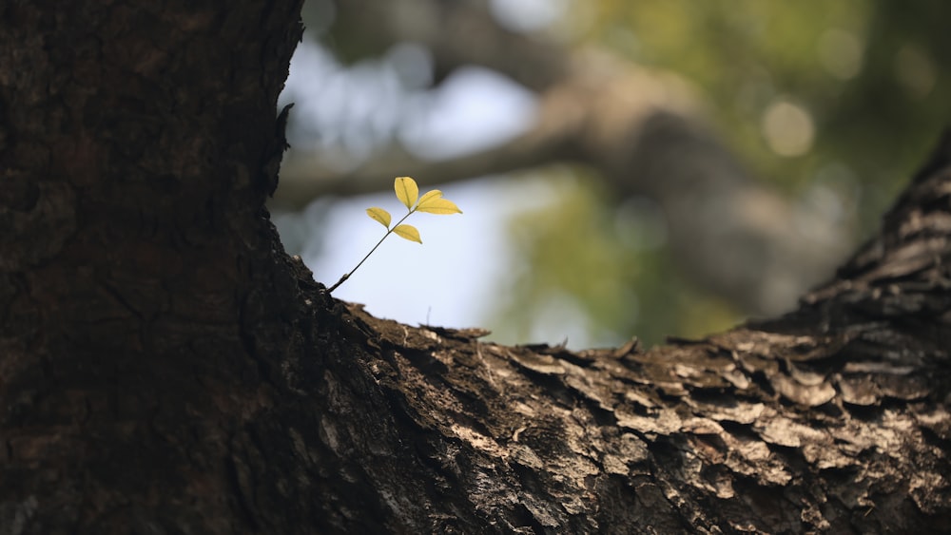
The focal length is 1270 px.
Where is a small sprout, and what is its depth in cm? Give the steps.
Pixel: (413, 206)
Opposite edges: (327, 289), (436, 189)
Apparent size = √((436 - 327)² + (289 - 189)²) = 148 px
Real size ≈ 9.5 cm
Depth = focal length × real size / apparent size = 1270 × 9.5 / 148 = 81.5 cm
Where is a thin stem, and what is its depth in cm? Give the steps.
Pixel: (370, 253)
Opposite edges: (328, 293), (415, 208)
Apparent size = √((415 - 328)² + (293 - 208)²) = 122 px
Real size ≈ 7.5 cm
Depth = focal length × real size / apparent size = 1270 × 7.5 / 122 = 78.1 cm
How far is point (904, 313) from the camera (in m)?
1.036
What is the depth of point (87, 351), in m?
0.713
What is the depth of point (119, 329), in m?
0.715
